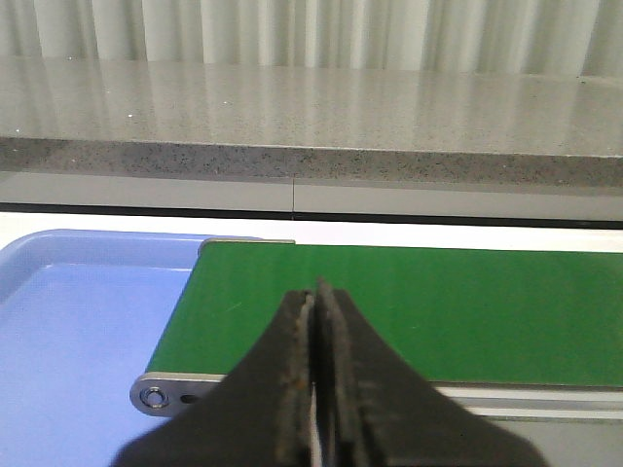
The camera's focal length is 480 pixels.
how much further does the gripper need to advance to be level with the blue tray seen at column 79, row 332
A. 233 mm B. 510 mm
A
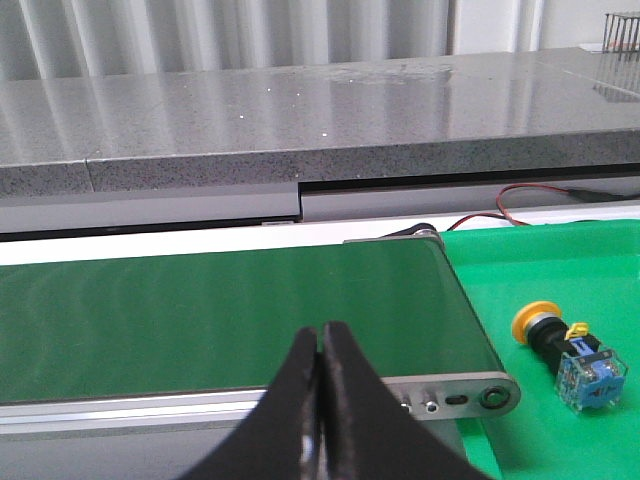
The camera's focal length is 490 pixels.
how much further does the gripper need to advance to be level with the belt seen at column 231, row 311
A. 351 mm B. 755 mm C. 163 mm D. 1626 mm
C
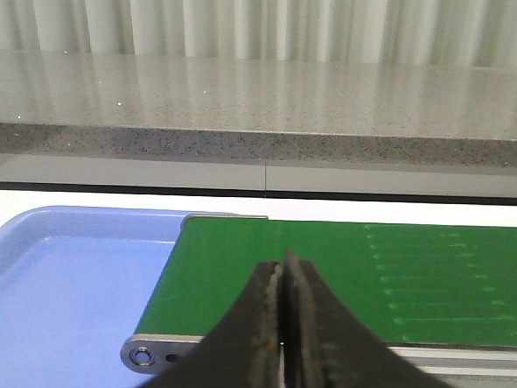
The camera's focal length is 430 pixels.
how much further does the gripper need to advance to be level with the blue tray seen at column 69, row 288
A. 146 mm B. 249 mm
B
